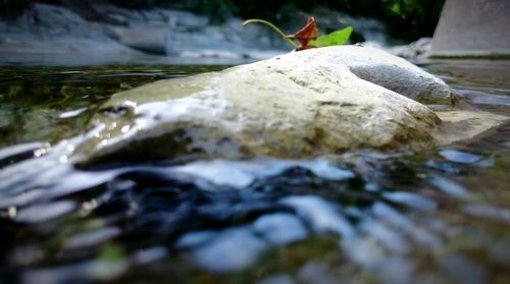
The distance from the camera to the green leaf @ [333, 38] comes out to 0.536 m.
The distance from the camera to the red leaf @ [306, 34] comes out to 0.508 m.
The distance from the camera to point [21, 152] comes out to 0.269 m.
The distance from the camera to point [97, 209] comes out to 0.238 m.
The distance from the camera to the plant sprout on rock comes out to 0.508 m.
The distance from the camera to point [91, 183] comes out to 0.252 m.
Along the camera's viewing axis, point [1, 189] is 0.244 m out.
